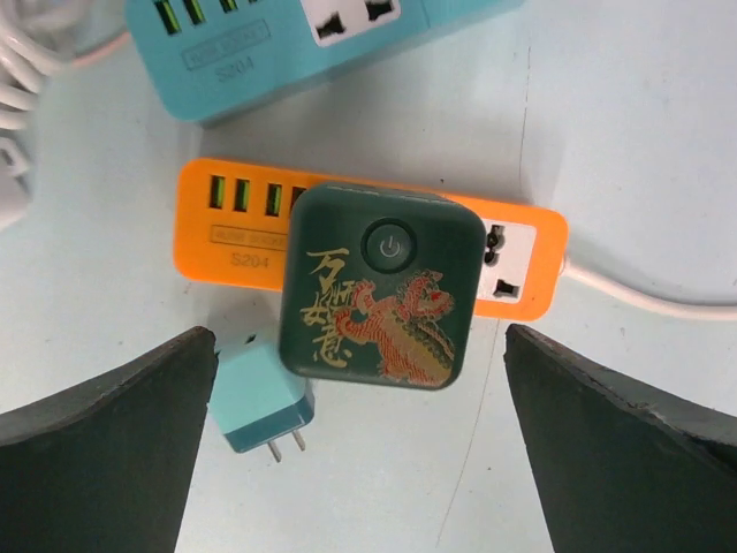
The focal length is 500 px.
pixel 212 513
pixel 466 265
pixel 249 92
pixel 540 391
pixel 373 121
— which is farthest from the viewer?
pixel 212 513

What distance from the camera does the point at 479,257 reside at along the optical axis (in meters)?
0.14

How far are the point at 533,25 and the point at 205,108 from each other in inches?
5.72

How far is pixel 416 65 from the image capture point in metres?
0.22

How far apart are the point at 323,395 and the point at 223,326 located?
6.0 centimetres

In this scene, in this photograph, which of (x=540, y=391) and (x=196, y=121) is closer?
(x=540, y=391)

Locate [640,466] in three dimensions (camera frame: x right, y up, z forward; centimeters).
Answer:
(4.3, -3.0, 7.9)

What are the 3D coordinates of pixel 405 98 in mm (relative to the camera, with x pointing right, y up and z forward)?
(16, 78, 219)

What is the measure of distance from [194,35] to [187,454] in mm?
144

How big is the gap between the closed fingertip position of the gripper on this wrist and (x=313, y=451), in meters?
0.13

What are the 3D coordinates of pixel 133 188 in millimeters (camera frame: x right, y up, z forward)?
(-104, 39, 216)

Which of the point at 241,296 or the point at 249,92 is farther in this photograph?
the point at 241,296

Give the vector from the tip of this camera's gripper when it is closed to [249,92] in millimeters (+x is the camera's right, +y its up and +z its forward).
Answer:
(-42, 86, 34)

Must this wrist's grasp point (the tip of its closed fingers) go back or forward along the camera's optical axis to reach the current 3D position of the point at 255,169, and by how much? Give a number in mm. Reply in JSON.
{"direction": "forward", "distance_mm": 41}

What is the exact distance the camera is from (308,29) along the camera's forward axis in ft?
0.59

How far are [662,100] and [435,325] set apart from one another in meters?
0.17

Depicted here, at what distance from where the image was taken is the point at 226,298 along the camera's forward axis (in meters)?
0.23

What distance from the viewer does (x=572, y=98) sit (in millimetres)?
226

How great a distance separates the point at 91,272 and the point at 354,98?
142 mm

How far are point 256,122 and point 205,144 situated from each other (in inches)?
0.95

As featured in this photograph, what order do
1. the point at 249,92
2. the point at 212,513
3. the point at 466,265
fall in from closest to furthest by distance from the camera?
the point at 466,265
the point at 249,92
the point at 212,513

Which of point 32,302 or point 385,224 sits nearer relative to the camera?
point 385,224

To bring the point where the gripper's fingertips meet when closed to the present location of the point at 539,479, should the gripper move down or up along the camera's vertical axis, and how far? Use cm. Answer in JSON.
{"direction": "down", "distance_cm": 3.3}

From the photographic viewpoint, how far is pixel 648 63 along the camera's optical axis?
0.740 ft

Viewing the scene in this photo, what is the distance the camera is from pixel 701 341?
26.2 cm

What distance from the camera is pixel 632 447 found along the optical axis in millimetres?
81

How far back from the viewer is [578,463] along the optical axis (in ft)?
0.33
